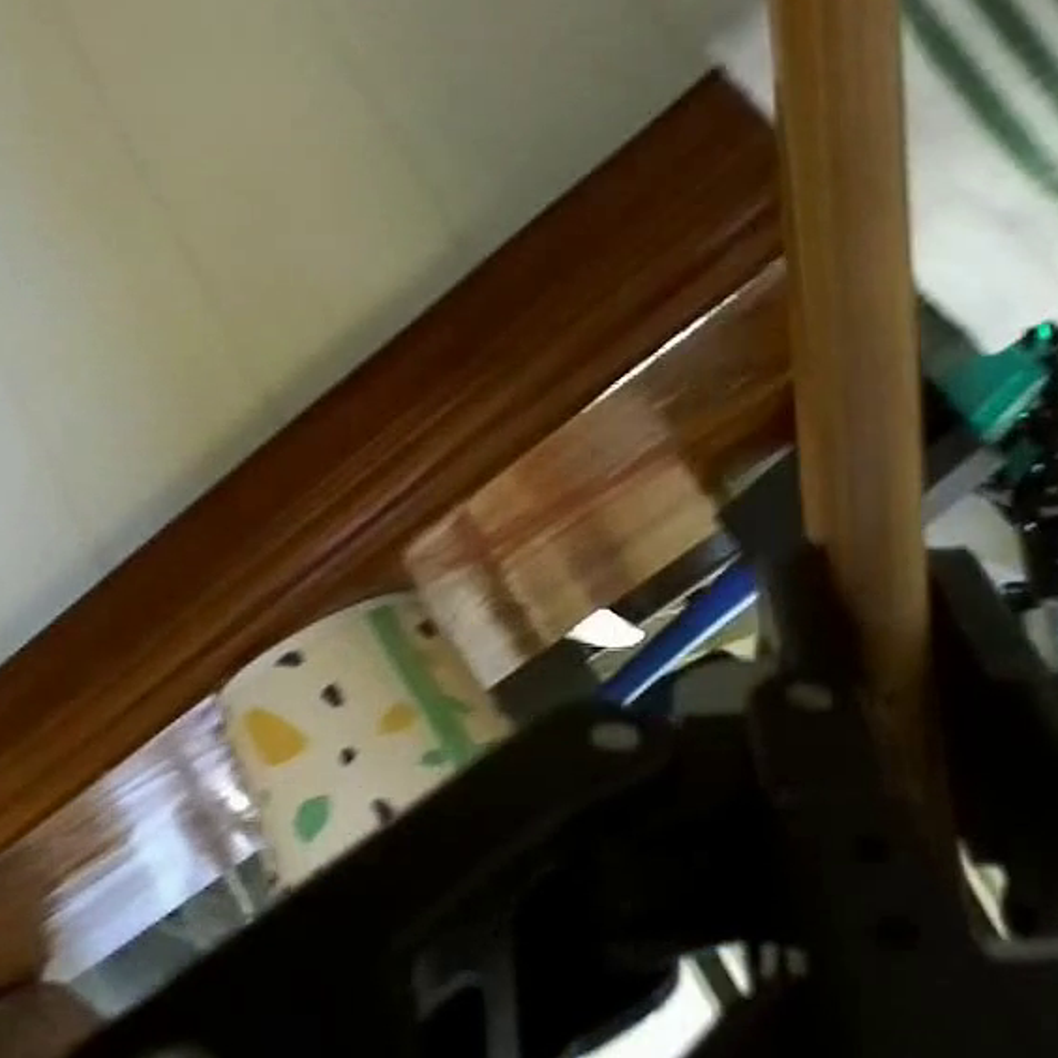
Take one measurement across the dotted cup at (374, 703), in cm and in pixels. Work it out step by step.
Actual size ≈ 6.1 cm
Edge pixels: (248, 794), (452, 647)
Size in the image = √((452 − 248)² + (794 − 647)²) = 251 px
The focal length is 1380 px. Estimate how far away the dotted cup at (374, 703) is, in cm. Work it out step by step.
Depth = focal length × actual size / size in the image = 1380 × 6.1 / 251 = 33.5 cm
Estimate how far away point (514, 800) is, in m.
0.110
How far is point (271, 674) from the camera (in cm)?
33.8
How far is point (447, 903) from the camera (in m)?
0.098
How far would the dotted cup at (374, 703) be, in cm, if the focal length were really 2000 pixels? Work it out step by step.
Depth = focal length × actual size / size in the image = 2000 × 6.1 / 251 = 48.6 cm
